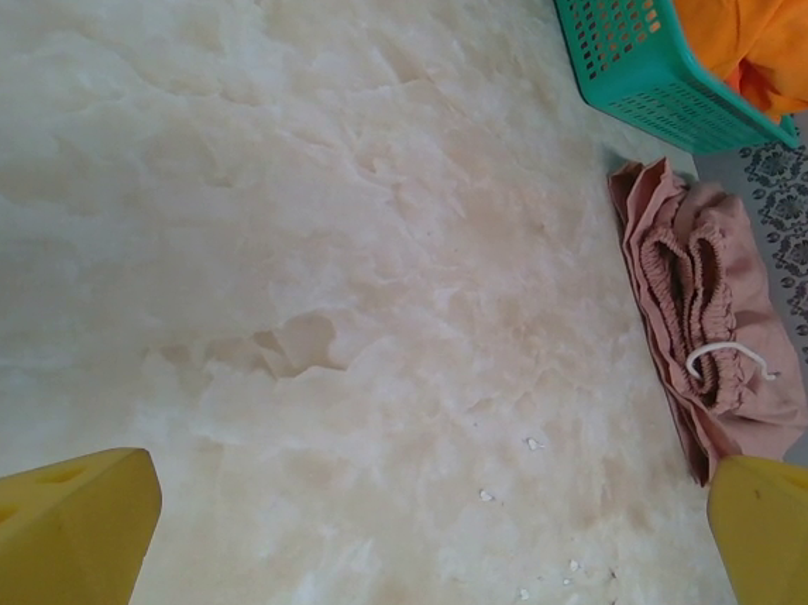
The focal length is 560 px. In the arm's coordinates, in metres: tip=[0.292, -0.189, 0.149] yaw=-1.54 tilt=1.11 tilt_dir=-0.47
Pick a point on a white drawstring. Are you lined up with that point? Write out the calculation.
White drawstring: pixel (700, 351)
Going straight down, the gripper lands at: (147, 508)
Offset right in the image ≈ 0.388 m
Offset up in the image ≈ 0.133 m
Image right, in the arm's axes = (cos(yaw), sin(yaw)) = (cos(-1.54), sin(-1.54)) = (0.031, -1.000)
Image up, in the arm's axes = (-sin(yaw), cos(yaw)) = (1.000, 0.031)
Move = offset right × image right + offset up × image up = 0.388 × (0.031, -1.000) + 0.133 × (1.000, 0.031) = (0.145, -0.384) m
Target = tip + move = (0.292, -0.189) + (0.145, -0.384) = (0.437, -0.573) m
Length of the move = √(0.145² + (-0.384)²) = 0.410 m
Lined up (within 0.02 m)? 0.410 ≥ 0.02, so no
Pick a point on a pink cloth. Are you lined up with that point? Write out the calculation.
Pink cloth: pixel (690, 253)
Going straight down, the gripper lands at: (147, 508)
Offset right in the image ≈ 0.378 m
Offset up in the image ≈ 0.216 m
Image right, in the arm's axes = (cos(yaw), sin(yaw)) = (cos(-1.54), sin(-1.54)) = (0.031, -1.000)
Image up, in the arm's axes = (-sin(yaw), cos(yaw)) = (1.000, 0.031)
Move = offset right × image right + offset up × image up = 0.378 × (0.031, -1.000) + 0.216 × (1.000, 0.031) = (0.228, -0.371) m
Target = tip + move = (0.292, -0.189) + (0.228, -0.371) = (0.520, -0.560) m
Length of the move = √(0.228² + (-0.371)²) = 0.435 m
Lined up (within 0.02 m)? 0.435 ≥ 0.02, so no
